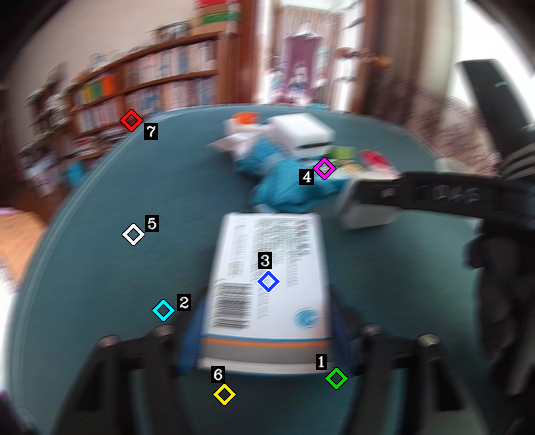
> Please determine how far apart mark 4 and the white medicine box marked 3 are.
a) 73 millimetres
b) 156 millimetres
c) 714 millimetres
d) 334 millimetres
b
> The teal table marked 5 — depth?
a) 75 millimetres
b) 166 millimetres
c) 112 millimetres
b
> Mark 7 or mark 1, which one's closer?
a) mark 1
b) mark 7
a
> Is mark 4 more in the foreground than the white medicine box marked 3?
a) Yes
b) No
b
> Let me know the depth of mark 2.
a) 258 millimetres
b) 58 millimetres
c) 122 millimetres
c
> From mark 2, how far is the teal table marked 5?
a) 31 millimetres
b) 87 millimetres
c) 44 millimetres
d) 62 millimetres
b
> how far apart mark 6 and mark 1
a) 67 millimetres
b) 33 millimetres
a
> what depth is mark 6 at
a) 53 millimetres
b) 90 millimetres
b
